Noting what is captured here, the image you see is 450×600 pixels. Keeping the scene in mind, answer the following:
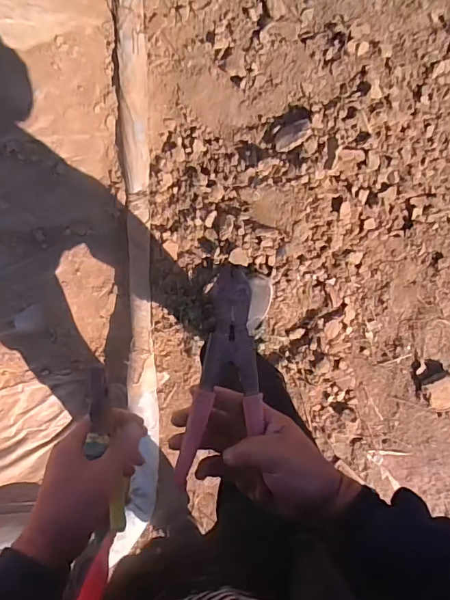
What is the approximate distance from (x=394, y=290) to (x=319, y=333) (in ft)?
0.777

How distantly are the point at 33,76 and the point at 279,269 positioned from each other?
788 mm

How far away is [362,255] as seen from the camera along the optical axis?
115.5 cm

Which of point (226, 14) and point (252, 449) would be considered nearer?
point (252, 449)

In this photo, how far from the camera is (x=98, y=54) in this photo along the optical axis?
3.854 ft

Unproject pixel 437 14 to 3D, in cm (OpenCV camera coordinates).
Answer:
(56.5, -75.9, 117.9)

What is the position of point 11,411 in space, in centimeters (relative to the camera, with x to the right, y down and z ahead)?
(-57.0, 29.9, 118.6)

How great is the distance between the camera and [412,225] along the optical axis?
45.31 inches

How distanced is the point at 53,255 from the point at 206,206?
42.6cm

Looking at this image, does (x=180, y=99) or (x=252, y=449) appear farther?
(x=180, y=99)

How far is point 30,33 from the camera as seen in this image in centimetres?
111.6

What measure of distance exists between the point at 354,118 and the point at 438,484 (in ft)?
3.214

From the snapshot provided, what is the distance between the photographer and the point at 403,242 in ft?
3.776

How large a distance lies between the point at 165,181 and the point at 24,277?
44.7 cm

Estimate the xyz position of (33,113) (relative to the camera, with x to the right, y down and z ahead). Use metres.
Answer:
(-0.488, -0.474, 1.128)

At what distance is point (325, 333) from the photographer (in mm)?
1122

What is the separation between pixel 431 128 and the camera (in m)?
1.149

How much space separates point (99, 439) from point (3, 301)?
874mm

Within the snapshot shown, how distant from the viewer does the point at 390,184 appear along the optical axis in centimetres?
114.6

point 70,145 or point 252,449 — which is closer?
point 252,449

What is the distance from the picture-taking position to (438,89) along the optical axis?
1.159m
